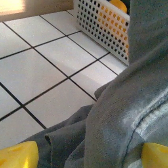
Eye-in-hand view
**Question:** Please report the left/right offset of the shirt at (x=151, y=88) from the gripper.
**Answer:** Just about 1.1 in right.

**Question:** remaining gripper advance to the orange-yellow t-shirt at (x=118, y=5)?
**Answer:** Close to 11.0 in.

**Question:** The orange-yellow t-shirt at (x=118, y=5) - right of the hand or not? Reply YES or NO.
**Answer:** YES

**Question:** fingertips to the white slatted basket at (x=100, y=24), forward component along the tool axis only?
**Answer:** Approximately 12.3 in.

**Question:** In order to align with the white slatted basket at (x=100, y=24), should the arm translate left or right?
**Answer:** The white slatted basket at (x=100, y=24)? right.

